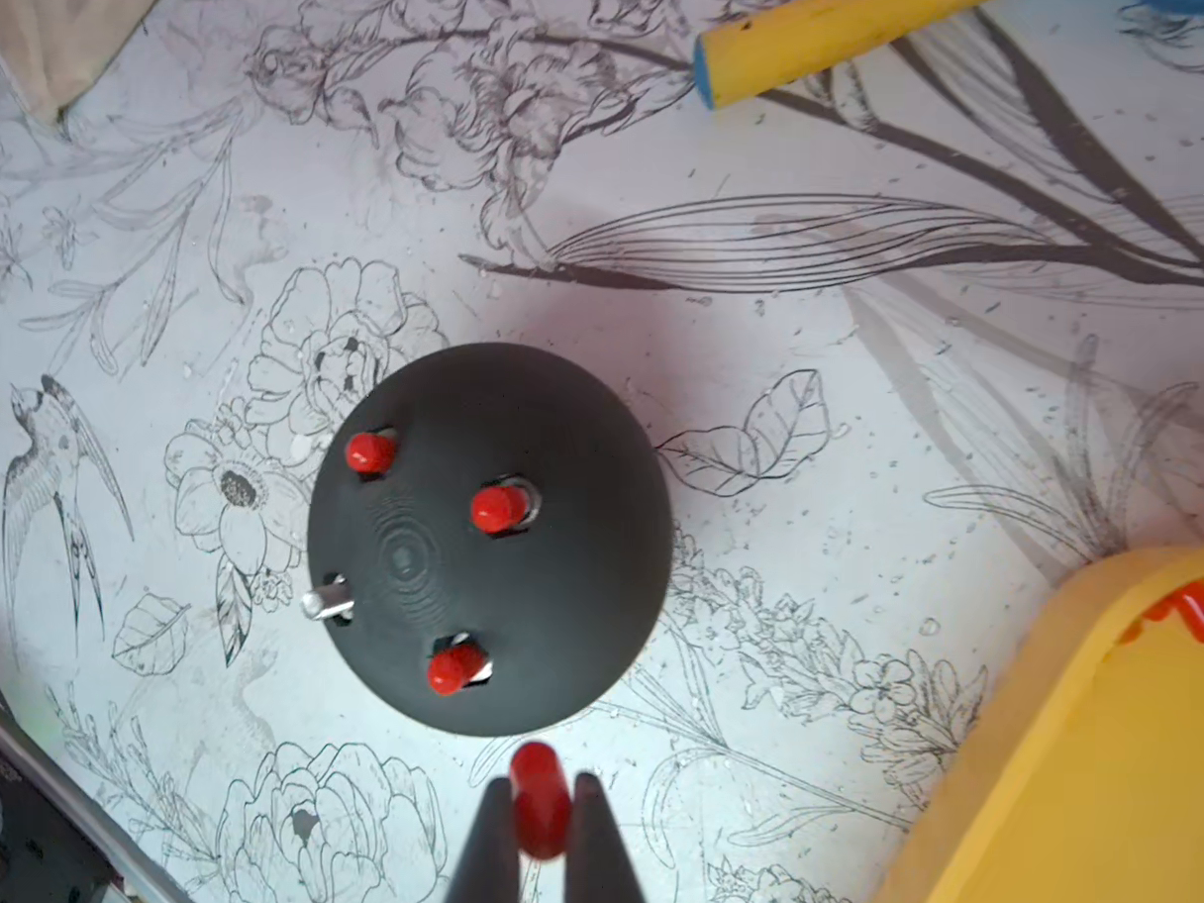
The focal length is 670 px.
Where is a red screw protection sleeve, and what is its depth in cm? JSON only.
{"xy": [540, 802], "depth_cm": 9.1}
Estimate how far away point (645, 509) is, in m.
0.19
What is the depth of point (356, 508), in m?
0.18
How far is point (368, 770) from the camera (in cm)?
30.9
